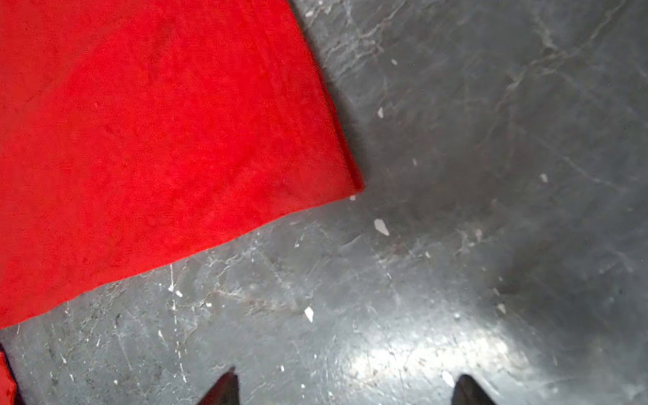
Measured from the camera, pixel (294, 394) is 16.3 cm away.
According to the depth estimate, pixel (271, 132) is 14.2 cm from the camera.
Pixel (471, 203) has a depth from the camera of 10.9 cm.
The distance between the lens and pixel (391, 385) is 13.7 cm.
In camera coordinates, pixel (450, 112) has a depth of 10.7 cm.
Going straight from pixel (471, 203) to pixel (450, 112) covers 2.8 cm.
